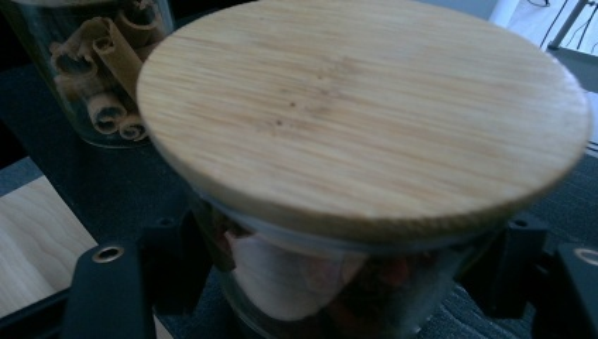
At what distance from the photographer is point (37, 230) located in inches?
13.29

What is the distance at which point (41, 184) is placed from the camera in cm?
38.7

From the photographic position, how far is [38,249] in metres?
0.321

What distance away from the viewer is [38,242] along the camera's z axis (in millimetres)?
327

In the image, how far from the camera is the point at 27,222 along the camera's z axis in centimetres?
34.6

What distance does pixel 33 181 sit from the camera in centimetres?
39.1
